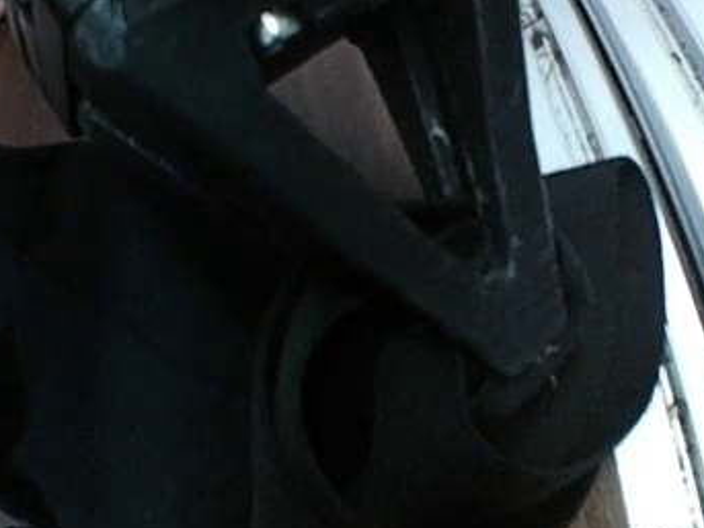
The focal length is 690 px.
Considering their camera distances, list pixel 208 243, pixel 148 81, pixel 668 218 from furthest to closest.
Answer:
pixel 208 243 → pixel 668 218 → pixel 148 81

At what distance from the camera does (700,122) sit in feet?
0.488

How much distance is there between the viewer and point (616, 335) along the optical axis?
0.114 m

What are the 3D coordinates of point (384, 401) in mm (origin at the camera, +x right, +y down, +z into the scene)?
(5, 21, 102)

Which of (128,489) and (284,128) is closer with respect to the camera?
(284,128)

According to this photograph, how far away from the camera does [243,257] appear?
0.557 feet

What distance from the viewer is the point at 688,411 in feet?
0.426

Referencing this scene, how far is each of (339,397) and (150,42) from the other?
0.062 metres

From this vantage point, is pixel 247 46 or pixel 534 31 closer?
pixel 247 46

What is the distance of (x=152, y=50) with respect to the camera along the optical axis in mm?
70

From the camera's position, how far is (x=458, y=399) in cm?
9.8

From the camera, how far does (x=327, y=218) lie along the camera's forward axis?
0.282 ft

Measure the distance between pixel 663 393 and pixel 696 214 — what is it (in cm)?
4.1

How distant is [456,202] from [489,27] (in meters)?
0.029

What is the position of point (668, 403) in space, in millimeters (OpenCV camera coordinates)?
(66, 29, 132)

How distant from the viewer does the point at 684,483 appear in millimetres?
124

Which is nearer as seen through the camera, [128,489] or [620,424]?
[620,424]

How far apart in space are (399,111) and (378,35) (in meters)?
0.014

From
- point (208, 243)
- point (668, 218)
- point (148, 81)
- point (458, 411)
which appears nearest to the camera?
point (148, 81)

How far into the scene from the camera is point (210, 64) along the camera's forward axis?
7.4cm

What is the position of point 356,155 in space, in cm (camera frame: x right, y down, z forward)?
(0.1, -2.9, 18.2)

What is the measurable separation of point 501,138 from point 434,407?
1.62 inches

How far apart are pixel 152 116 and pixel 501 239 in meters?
0.056
